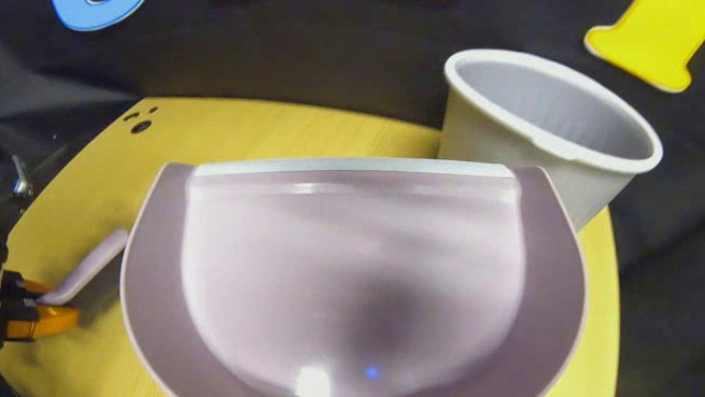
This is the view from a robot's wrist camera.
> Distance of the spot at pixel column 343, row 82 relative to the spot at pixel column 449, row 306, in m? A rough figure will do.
0.51
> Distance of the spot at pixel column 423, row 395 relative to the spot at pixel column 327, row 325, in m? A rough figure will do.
0.06
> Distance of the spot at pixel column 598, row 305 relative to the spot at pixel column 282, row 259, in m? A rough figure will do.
0.44
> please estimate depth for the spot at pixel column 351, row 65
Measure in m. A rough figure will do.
0.52
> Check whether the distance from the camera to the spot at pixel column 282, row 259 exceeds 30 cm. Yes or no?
no
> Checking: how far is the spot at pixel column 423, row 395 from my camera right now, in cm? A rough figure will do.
12
